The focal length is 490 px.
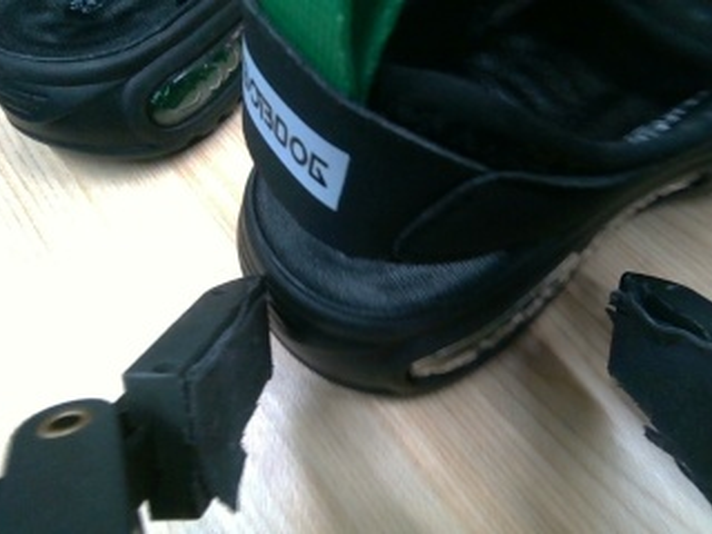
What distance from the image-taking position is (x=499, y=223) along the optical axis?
7.6 cm

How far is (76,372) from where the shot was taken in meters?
0.125

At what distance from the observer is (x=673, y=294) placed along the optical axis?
76 millimetres

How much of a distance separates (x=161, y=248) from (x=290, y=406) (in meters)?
0.060

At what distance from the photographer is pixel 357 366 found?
0.086 meters

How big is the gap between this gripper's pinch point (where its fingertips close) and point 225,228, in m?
0.065

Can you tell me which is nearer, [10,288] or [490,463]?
[490,463]

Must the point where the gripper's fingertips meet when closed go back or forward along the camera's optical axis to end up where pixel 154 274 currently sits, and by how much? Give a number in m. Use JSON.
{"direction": "forward", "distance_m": 0.025}

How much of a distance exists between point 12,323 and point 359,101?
4.77 inches

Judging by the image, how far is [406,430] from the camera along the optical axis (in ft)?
0.349

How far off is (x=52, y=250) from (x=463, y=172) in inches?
4.99

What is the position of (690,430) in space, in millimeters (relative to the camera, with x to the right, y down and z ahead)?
(49, 24, 66)

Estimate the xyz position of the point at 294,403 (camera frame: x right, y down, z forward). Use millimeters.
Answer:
(-14, 31, 113)

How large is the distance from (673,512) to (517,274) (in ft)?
0.207

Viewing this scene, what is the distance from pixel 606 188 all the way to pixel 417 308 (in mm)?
34

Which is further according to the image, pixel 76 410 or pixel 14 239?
pixel 14 239

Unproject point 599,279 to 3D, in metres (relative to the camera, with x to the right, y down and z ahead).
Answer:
(0.061, 0.003, 0.117)

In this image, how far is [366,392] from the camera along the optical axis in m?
0.111

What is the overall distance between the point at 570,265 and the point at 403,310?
0.032 metres

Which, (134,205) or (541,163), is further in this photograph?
(134,205)

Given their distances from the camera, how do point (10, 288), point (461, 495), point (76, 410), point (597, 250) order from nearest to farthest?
point (76, 410), point (461, 495), point (597, 250), point (10, 288)

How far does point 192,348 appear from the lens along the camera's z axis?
6.8 cm

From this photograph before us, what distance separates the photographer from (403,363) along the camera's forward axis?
83 millimetres

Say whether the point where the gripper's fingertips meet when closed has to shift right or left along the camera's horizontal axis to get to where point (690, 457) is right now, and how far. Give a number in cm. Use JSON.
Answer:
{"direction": "right", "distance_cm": 3.0}

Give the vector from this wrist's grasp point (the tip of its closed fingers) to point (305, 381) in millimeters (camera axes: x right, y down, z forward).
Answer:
(-31, 20, 4)

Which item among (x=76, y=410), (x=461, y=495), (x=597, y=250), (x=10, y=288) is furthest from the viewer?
(x=10, y=288)

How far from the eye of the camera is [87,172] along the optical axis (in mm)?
158
